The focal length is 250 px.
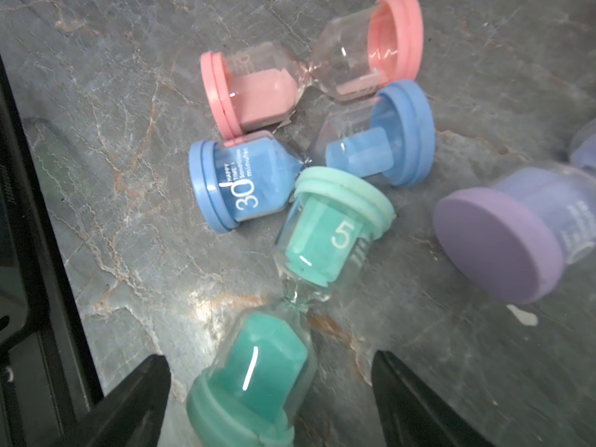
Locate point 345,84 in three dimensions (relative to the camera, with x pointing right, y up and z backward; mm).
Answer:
(23, 66, -130)

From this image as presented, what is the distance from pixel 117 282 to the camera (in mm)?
135

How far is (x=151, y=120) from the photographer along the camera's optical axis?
0.535 feet

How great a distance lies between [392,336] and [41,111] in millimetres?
283

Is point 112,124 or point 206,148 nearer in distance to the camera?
point 206,148

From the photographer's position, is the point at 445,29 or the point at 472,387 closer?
the point at 472,387

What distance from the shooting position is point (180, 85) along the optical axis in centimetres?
16.9

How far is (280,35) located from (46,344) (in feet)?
0.759

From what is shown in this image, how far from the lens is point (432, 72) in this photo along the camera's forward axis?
15.5 centimetres

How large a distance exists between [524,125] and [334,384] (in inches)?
6.07

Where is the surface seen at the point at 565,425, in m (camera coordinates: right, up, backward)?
(0.102, -0.072, -0.109)

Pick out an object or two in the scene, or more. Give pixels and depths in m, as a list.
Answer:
- tabletop (113,232): 0.143 m
- teal hourglass (267,367): 0.095 m

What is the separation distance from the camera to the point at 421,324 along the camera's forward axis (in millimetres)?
121

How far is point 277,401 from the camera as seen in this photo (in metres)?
0.094

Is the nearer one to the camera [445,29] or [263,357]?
[263,357]

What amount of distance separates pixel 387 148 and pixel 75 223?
7.37 inches

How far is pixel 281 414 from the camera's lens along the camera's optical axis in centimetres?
9.5

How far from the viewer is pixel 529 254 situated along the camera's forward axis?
8.6 centimetres
